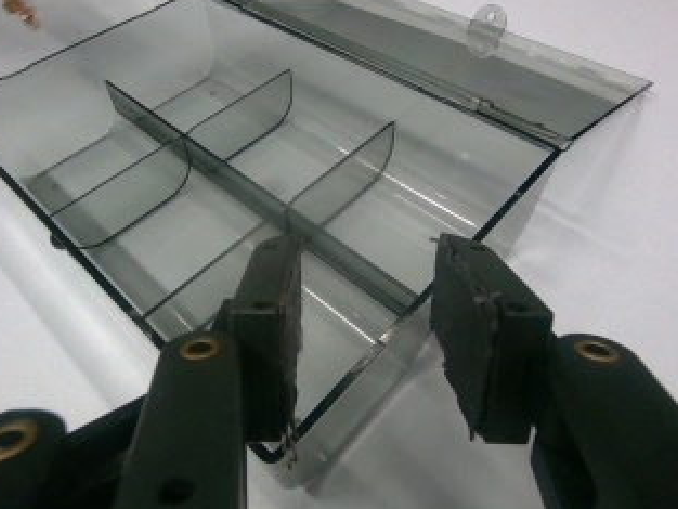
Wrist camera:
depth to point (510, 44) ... 0.265 metres
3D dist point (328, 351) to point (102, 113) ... 0.156 metres
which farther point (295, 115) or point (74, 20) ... point (74, 20)
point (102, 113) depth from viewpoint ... 0.213 metres
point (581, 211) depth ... 0.189 metres
